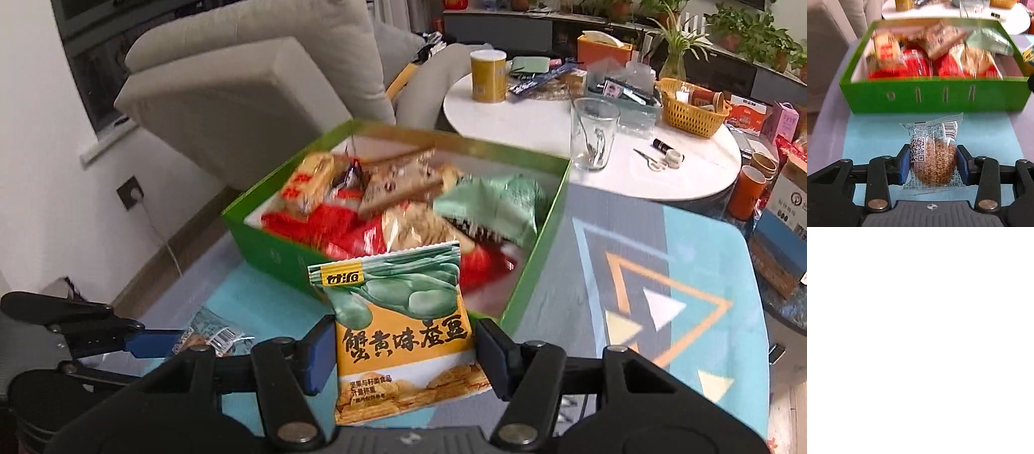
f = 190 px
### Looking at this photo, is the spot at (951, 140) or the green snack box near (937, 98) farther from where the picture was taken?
The green snack box near (937, 98)

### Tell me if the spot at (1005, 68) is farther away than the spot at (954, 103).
Yes

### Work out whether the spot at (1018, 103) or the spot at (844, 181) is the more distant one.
The spot at (1018, 103)

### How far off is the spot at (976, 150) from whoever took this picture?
243 millimetres

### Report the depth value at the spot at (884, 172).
87 millimetres

